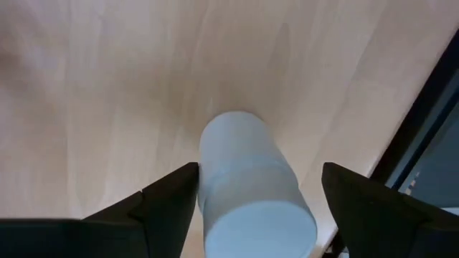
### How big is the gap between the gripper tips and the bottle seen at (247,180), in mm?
around 31 mm

